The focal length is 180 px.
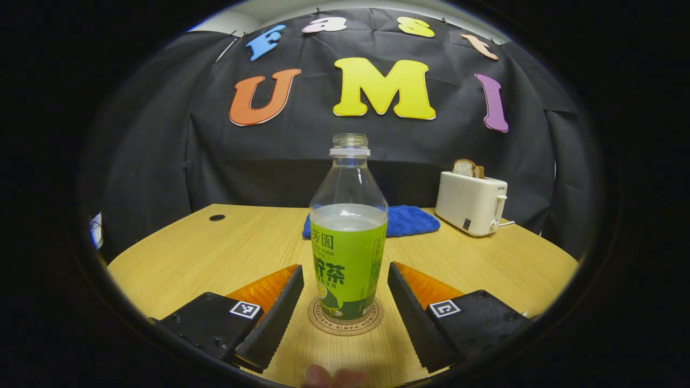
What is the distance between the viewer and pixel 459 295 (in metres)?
0.08

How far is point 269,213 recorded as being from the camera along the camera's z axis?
46.7cm

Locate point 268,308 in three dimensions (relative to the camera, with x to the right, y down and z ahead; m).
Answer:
(-0.046, 0.075, 0.076)

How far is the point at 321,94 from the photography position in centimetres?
44.8

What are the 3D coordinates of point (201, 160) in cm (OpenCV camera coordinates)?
(-59.4, -17.9, 51.8)

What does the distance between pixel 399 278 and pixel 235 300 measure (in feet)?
0.38

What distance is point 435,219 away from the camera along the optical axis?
0.38 metres

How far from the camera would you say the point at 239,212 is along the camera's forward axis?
460mm

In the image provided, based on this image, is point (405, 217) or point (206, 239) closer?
point (206, 239)

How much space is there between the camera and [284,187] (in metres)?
0.52

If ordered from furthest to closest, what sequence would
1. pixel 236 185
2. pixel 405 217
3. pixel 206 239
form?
pixel 236 185
pixel 405 217
pixel 206 239

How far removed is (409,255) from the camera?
0.27 m

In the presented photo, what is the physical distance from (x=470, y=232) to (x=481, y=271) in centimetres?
15.2

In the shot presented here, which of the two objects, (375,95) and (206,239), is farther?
(375,95)

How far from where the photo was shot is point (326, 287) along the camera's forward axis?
121mm

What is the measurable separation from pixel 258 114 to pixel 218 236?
464mm

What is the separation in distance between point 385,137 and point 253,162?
16.62 inches

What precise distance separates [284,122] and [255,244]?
1.373 ft

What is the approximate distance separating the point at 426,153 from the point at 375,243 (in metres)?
0.45

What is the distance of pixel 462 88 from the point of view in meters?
0.39

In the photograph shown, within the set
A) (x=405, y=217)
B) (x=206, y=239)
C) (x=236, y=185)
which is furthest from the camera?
(x=236, y=185)

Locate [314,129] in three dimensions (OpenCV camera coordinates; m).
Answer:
(-0.089, -0.232, 0.467)
